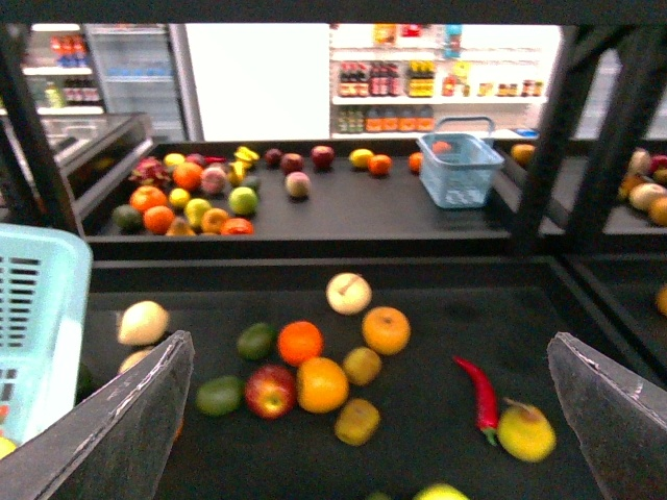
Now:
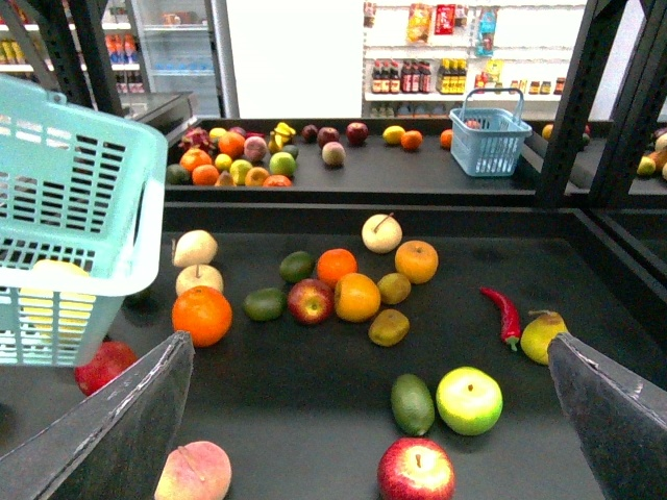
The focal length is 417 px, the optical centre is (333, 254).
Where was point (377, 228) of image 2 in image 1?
[344, 290]
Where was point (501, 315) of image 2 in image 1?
[477, 398]
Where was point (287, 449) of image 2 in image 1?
out of view
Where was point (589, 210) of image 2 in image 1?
[564, 258]
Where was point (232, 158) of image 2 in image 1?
[189, 194]
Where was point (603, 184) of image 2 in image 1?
[579, 228]
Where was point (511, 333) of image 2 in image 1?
[487, 423]
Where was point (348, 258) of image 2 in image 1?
[312, 334]
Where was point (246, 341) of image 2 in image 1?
[199, 444]
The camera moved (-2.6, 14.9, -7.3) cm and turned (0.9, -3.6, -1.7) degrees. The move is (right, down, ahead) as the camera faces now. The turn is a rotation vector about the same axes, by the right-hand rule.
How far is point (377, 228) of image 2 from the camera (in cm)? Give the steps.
In image 1: (344, 290)
Lens distortion: small
Without the rotation = (344, 290) rotated by (-0.9, 3.6, 1.7) degrees = (369, 297)
Disparity in y = 297 − 228 = 69 px
Pixels from centre = 297 − 254 = 43 px
Depth = (focal length × move down − pixels from centre × move ahead) ÷ disparity = (417 × 14.9 − 43 × (-7.3)) ÷ 69 = (6213.3 − (-313.9)) ÷ 69 = 6527.2 ÷ 69 = 94.6 cm
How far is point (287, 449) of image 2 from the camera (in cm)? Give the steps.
In image 1: out of view, so can't triangulate
Depth ≈ 54.7 cm
